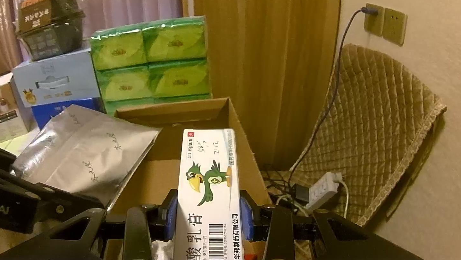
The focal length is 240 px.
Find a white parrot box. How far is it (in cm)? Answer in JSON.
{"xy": [207, 232], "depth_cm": 11.4}
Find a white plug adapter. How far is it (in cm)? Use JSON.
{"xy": [325, 189], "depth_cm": 63.4}
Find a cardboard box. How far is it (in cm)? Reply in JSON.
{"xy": [65, 77], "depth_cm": 50.4}
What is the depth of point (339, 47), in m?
0.700
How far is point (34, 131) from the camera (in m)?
0.595
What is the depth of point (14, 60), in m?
1.216
